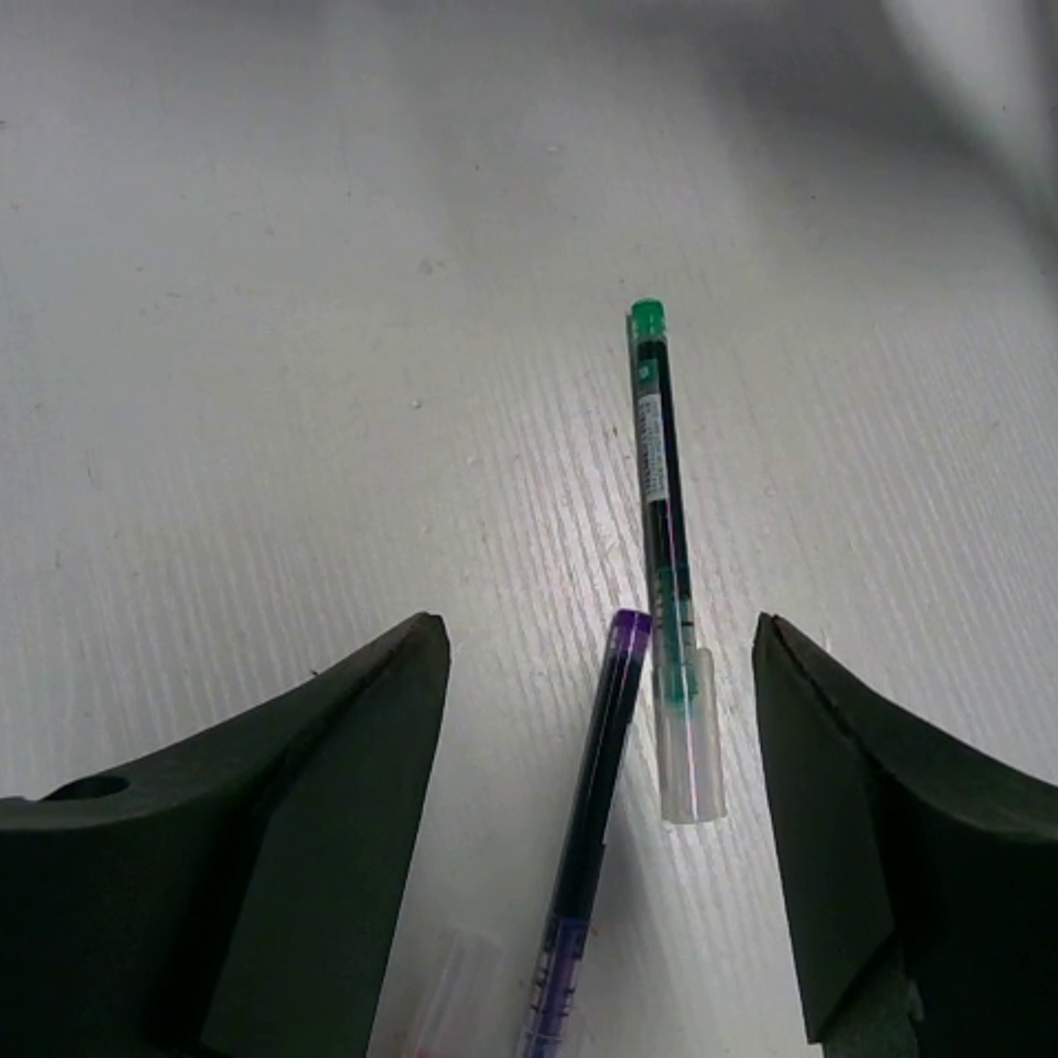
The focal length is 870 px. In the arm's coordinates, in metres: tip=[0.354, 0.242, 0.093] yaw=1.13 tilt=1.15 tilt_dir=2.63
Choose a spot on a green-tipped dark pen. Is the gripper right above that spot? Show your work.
Green-tipped dark pen: at (662, 530)
Spot straight below the gripper: (558, 681)
Gap right in the image ≈ 0.026 m
Gap up in the image ≈ 0.040 m
Image right, in the arm's axes = (cos(yaw), sin(yaw)) = (cos(1.13), sin(1.13)) = (0.427, 0.904)
Image up, in the arm's axes = (-sin(yaw), cos(yaw)) = (-0.904, 0.427)
Move = gap right × image right + gap up × image up = 0.026 × (0.427, 0.904) + 0.040 × (-0.904, 0.427) = (-0.025, 0.041) m
Target = tip + move = (0.354, 0.242) + (-0.025, 0.041) = (0.329, 0.283) m
Distance to move = √((-0.025)² + 0.041²) = 0.048 m
Lined up (within 0.02 m)? 0.048 ≥ 0.02, so no
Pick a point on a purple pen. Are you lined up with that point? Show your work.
Purple pen: at (591, 838)
Spot straight below the gripper: (558, 681)
Gap right in the image ≈ 0.009 m
Gap up in the image ≈ -0.039 m
Image right, in the arm's axes = (cos(yaw), sin(yaw)) = (cos(1.13), sin(1.13)) = (0.427, 0.904)
Image up, in the arm's axes = (-sin(yaw), cos(yaw)) = (-0.904, 0.427)
Move = gap right × image right + gap up × image up = 0.009 × (0.427, 0.904) + (-0.039) × (-0.904, 0.427) = (0.039, -0.009) m
Target = tip + move = (0.354, 0.242) + (0.039, -0.009) = (0.393, 0.233) m
Distance to move = √(0.039² + (-0.009)²) = 0.040 m
Lined up (within 0.02 m)? 0.040 ≥ 0.02, so no
